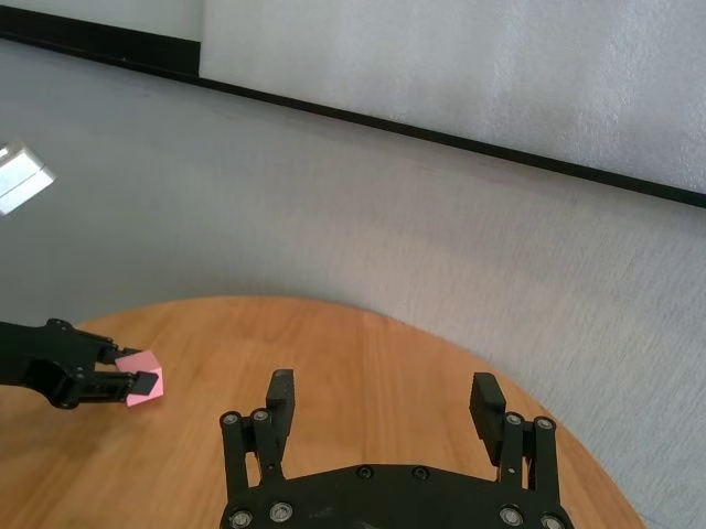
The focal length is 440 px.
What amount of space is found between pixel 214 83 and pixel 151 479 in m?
0.479

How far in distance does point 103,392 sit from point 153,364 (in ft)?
0.201

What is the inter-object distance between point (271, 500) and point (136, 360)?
0.324 meters

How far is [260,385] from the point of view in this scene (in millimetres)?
429

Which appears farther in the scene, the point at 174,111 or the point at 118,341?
the point at 174,111

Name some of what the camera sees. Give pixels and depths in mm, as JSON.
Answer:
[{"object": "pink building block", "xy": [138, 362], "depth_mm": 377}]

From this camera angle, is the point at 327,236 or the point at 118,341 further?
the point at 327,236

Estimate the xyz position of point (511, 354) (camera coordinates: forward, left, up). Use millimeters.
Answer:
(521, -190, -105)

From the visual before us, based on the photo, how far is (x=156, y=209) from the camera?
0.759 m

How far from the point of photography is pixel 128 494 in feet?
0.998

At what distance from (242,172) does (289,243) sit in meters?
0.126

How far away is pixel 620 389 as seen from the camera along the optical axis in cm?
47.1

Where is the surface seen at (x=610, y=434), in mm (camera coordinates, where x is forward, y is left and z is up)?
(490, -293, -191)

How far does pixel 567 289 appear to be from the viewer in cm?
46.8

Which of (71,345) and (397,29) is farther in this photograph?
(397,29)

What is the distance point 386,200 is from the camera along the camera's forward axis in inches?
21.32

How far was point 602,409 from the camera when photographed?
0.486 metres

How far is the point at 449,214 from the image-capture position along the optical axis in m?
0.508
